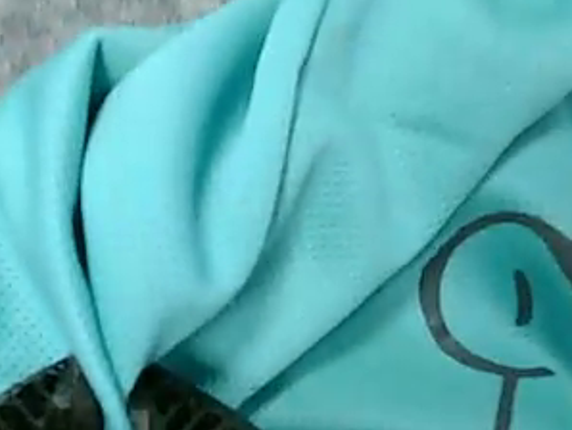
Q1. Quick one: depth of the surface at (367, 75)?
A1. About 0.130 m from the camera.

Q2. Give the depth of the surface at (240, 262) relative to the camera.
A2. 0.122 m.

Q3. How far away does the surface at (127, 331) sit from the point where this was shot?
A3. It's roughly 0.120 m from the lens.

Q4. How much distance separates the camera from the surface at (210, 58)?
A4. It's roughly 0.130 m from the lens.

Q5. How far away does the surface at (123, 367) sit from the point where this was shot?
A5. Estimated at 0.119 m.

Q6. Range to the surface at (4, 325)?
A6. 0.121 m from the camera.

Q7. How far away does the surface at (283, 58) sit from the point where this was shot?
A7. 0.128 m from the camera.

